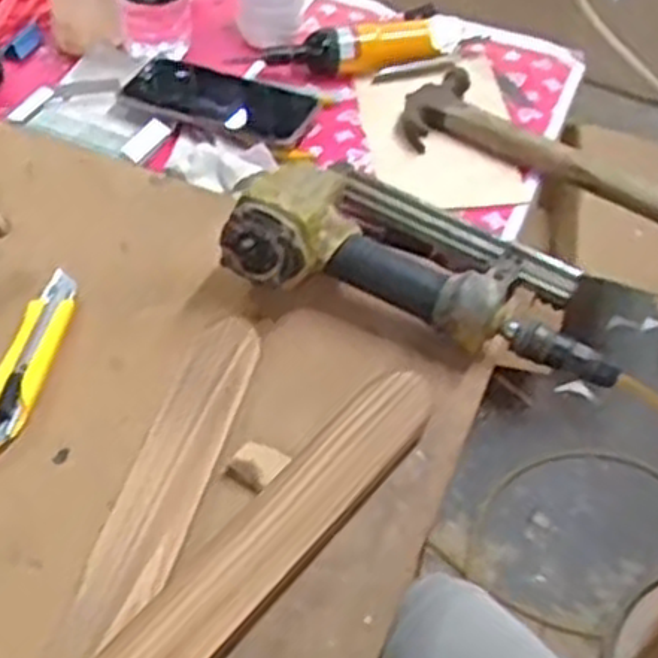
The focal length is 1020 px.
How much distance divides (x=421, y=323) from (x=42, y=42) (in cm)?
46.0

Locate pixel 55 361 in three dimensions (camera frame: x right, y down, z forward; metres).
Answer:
(-0.180, 0.022, 0.666)

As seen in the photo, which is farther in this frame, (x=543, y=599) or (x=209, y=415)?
(x=543, y=599)

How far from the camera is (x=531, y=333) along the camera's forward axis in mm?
676

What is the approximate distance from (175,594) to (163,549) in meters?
0.03

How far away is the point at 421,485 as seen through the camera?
627 mm

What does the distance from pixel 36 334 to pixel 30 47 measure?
0.34m

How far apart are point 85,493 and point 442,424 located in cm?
22.8

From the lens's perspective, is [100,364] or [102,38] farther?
[102,38]

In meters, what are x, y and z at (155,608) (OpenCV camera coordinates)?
(-0.095, 0.153, 0.546)

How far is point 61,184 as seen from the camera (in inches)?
30.37

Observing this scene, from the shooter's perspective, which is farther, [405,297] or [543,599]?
[543,599]

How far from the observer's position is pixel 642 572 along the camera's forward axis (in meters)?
1.27

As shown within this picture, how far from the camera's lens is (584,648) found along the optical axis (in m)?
1.21

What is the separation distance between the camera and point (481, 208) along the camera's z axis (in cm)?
81.1

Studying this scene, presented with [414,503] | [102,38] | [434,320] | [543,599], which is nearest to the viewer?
[414,503]

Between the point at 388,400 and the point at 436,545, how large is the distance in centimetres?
71.9

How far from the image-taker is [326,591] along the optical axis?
56.9cm

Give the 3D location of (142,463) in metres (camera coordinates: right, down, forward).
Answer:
(-0.116, 0.083, 0.623)

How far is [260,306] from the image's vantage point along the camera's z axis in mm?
716

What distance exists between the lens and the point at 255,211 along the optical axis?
67.6 centimetres

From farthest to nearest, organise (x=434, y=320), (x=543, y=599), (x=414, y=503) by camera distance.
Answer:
1. (x=543, y=599)
2. (x=434, y=320)
3. (x=414, y=503)

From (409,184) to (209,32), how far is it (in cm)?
25.6
